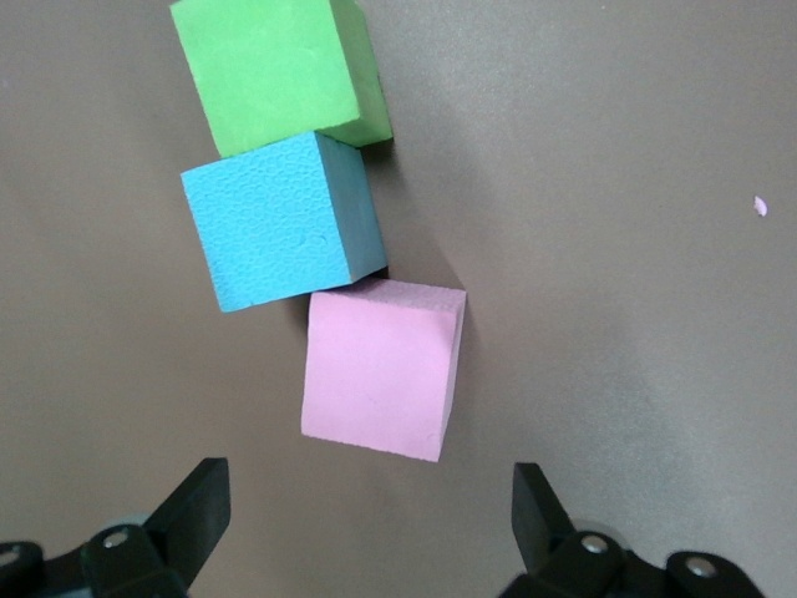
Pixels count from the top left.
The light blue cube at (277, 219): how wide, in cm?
Approximately 5.8 centimeters.

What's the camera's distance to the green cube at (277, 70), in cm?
I'd estimate 17.8 centimeters.

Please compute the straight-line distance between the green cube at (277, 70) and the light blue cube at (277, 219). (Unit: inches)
Somewhere around 2.2 inches.

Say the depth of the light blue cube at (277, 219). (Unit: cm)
The depth is 18.8 centimeters.

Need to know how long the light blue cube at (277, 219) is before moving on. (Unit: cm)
My estimate is 8.1 centimeters.

